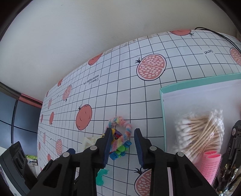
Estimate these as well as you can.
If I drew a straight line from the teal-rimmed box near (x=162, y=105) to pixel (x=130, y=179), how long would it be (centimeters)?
Roughly 13.1 centimeters
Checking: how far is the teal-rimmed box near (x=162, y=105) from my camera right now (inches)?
Roughly 4.2 inches
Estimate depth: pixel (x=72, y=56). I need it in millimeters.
Roughly 363 millimeters
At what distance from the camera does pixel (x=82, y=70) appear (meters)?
Roughly 0.311 meters
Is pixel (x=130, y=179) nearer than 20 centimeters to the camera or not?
Yes
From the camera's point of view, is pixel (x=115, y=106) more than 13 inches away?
No
